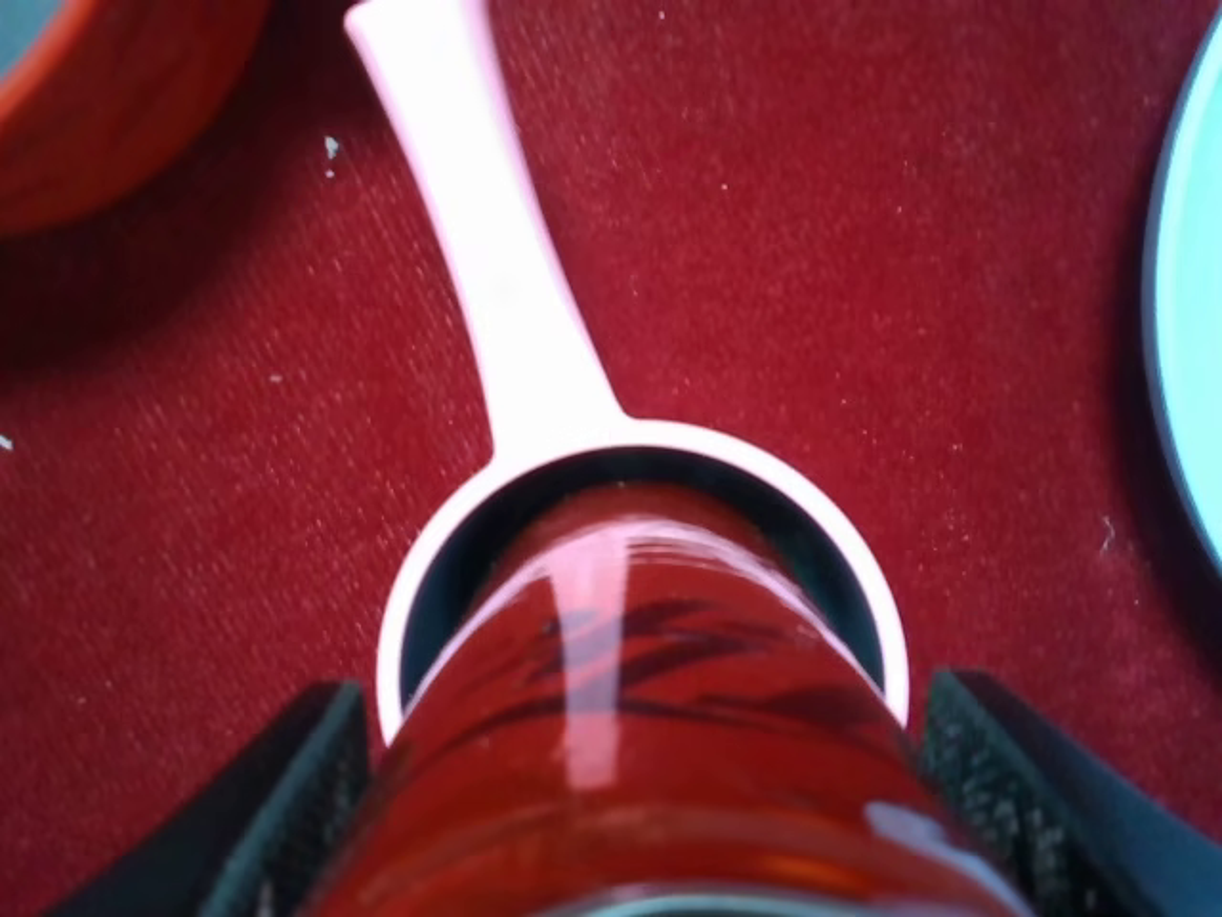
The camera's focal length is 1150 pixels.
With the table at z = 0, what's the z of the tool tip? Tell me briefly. To bring its tips level with the table, the hand must descend 12.2 centimeters.
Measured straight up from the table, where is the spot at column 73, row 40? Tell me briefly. Relative to the table, the height of the spot at column 73, row 40 is 6.4 centimeters.
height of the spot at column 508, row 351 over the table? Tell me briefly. The spot at column 508, row 351 is 1.9 centimeters above the table.
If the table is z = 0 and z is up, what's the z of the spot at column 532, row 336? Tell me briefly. The spot at column 532, row 336 is 2.0 centimeters above the table.
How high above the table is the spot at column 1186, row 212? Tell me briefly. Measured up from the table, the spot at column 1186, row 212 is at 2.6 centimeters.
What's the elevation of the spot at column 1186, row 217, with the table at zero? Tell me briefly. Measured up from the table, the spot at column 1186, row 217 is at 2.5 centimeters.
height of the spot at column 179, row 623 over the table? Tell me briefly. Relative to the table, the height of the spot at column 179, row 623 is 0.0 centimeters.
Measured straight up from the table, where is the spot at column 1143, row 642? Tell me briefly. The spot at column 1143, row 642 is 0.0 centimeters above the table.
